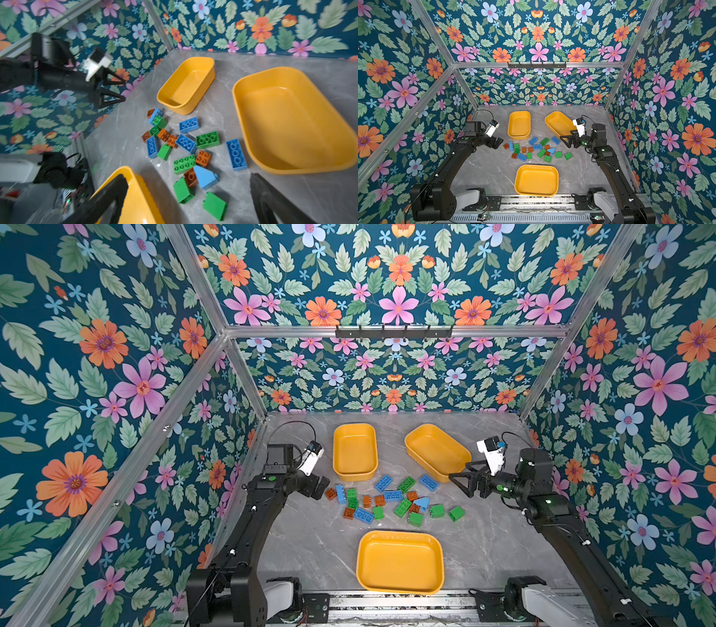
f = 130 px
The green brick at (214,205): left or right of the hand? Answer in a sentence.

The side of the gripper that the green brick at (214,205) is on is the right.

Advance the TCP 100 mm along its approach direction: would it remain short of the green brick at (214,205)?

no

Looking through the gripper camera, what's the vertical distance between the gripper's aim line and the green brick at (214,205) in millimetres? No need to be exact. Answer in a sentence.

Looking through the wrist camera, the vertical separation between the gripper's forward line and the green brick at (214,205) is 187 mm down.

